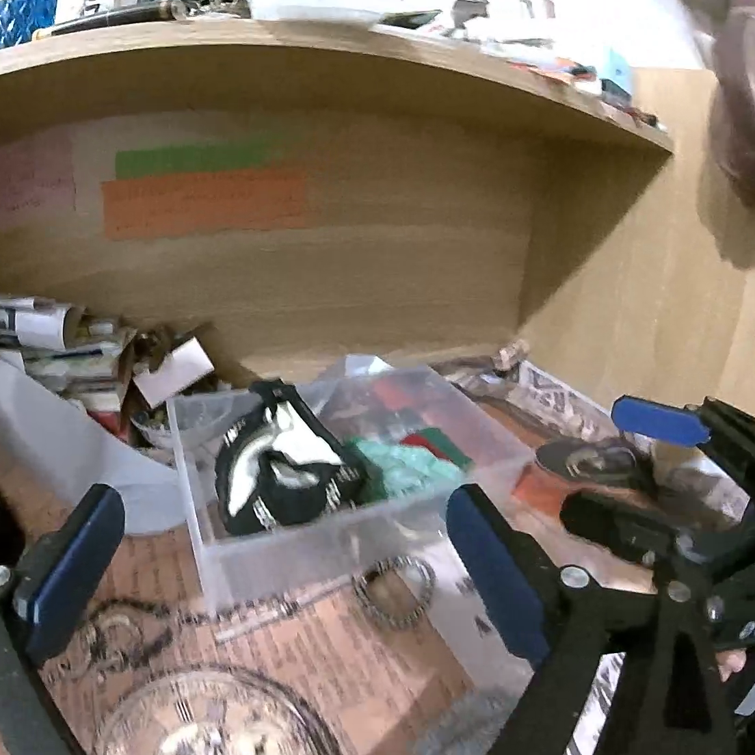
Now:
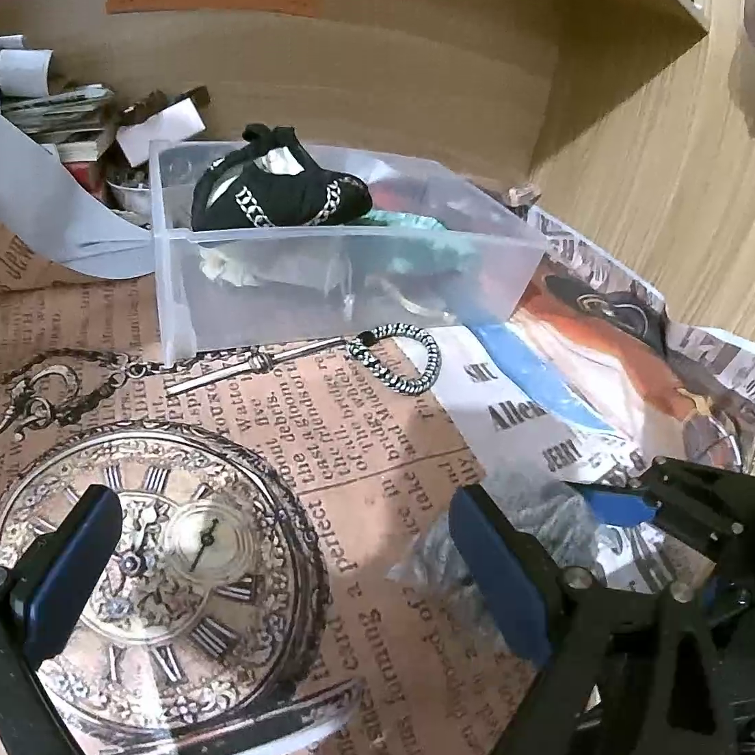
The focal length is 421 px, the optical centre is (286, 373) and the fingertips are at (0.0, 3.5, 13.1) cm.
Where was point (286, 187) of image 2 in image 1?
[294, 499]
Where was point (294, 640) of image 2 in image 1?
out of view
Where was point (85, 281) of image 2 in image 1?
[129, 535]
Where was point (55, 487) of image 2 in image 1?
[140, 719]
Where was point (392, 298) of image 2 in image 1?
[392, 528]
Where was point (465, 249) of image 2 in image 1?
[454, 487]
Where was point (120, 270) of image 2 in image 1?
[156, 521]
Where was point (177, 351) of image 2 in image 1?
[219, 607]
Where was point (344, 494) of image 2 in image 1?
[357, 711]
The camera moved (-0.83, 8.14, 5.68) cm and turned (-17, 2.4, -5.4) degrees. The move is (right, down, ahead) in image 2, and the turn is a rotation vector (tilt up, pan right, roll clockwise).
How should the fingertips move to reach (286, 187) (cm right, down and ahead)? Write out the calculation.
In image 1: (294, 499)
Lens distortion: too large to triangulate
Estimated depth: about 17.0 cm
Right of the camera: about 0.0 cm
Down from the camera: about -8.0 cm
From the fingertips = (right, down, depth) - fingertips = (0.0, -8.0, 17.0) - (0.0, 3.5, 13.1) = (0.0, -11.5, 3.9) cm
Would the fingertips close on that exact spot? no
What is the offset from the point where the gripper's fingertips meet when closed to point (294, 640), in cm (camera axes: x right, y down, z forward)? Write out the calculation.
In image 1: out of view, so can't triangulate
Estimated depth: about 12.0 cm
Right of the camera: about 0.3 cm
Down from the camera: about 8.9 cm
From the fingertips = (right, down, depth) - fingertips = (0.3, 8.9, 12.0) - (0.0, 3.5, 13.1) = (0.3, 5.4, -1.1) cm
Would the fingertips close on that exact spot? no
